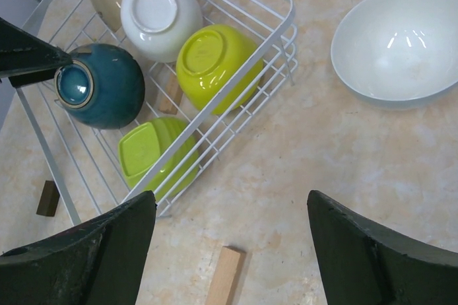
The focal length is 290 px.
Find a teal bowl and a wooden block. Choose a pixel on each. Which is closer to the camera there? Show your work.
Teal bowl: at (99, 86), depth ~ 35.6 cm
Wooden block: at (231, 255), depth ~ 31.7 cm
Comparison: 31.7 < 35.6
Closer to the camera: wooden block
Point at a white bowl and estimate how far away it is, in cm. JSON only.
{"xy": [410, 39], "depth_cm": 28.0}
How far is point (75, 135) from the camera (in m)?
0.517
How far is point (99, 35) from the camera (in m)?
0.566
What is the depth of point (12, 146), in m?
0.600
